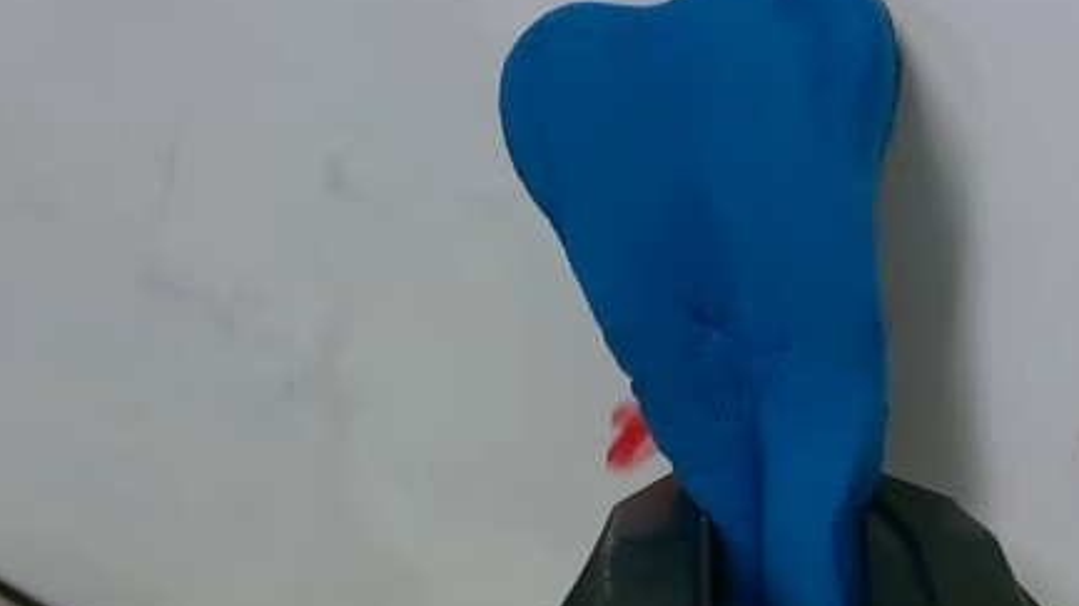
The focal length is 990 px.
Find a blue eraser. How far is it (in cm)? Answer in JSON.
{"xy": [698, 138], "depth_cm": 8.9}
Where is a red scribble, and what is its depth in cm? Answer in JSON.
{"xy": [631, 457], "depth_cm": 11.6}
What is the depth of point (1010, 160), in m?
0.094
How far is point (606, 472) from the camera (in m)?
0.118
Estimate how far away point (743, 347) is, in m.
0.087
